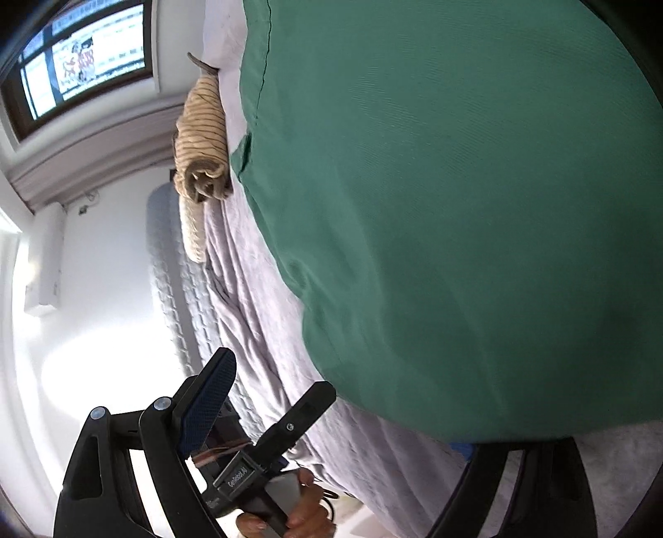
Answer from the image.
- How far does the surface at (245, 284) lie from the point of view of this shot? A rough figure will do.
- 29 inches.
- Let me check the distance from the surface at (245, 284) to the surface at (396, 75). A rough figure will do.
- 29 inches.
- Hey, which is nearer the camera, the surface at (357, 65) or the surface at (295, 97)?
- The surface at (357, 65).
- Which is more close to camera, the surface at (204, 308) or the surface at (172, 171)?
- The surface at (204, 308).
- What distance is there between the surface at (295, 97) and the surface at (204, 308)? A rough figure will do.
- 47 inches.
